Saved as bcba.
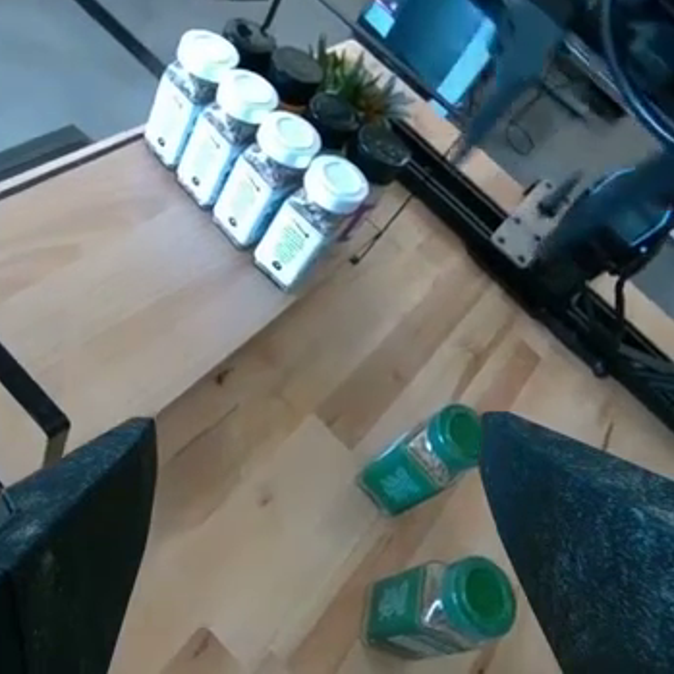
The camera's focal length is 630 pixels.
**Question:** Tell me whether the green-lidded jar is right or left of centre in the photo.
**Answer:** right

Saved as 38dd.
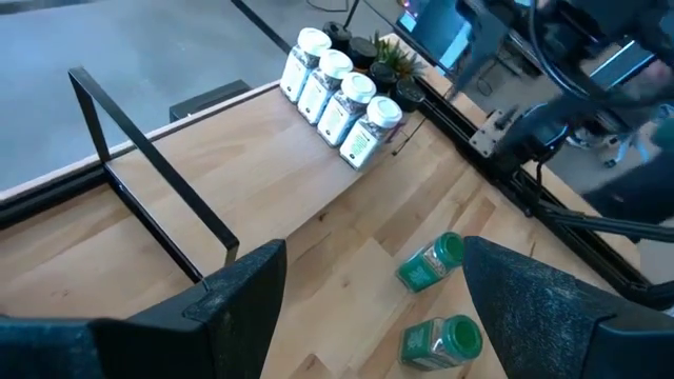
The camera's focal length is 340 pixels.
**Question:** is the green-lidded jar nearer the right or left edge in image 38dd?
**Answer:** right

